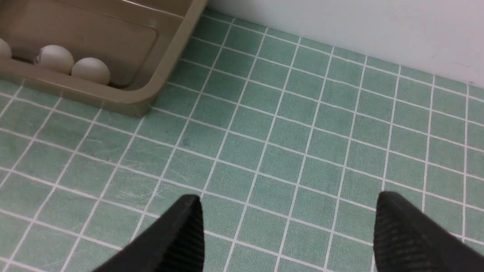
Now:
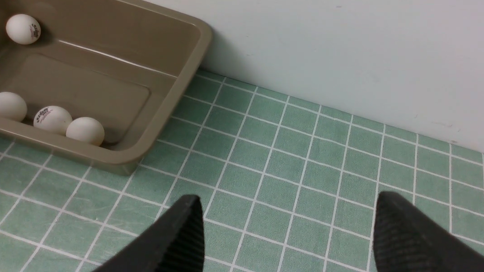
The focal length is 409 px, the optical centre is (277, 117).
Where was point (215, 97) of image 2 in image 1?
[224, 39]
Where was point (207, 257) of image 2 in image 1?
[221, 196]
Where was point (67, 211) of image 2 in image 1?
[80, 152]
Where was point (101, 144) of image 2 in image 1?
[109, 84]
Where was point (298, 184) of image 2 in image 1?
[311, 126]
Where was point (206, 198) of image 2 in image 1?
[218, 140]
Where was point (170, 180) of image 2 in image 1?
[182, 122]
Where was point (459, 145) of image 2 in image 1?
[476, 86]
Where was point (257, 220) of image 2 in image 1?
[269, 161]
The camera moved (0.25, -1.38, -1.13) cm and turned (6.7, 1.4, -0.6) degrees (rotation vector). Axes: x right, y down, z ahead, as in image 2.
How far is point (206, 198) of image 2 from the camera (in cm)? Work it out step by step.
Match in image 1: (218, 140)
Lens distortion: small
Without the rotation = (218, 140) rotated by (-6.7, -1.4, 0.6) degrees = (206, 188)
Shift in y = 188 − 198 = -10 px
Pixels from centre = 188 − 117 = 71 px
Depth = (focal length × move down − pixels from centre × move ahead) ÷ shift = (409 × (-1.38) − 71 × (-1.13)) ÷ (-10) = (-564.42 − (-80.23)) ÷ (-10) = -484.19 ÷ (-10) = 48.4 cm
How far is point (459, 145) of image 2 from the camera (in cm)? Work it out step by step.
Match in image 1: (476, 86)
Lens distortion: small
Without the rotation = (476, 86) rotated by (-6.7, -1.4, 0.6) degrees = (464, 136)
Shift in y = 136 − 145 = -9 px, too small to triangulate
Estimated depth ≈ 60.6 cm
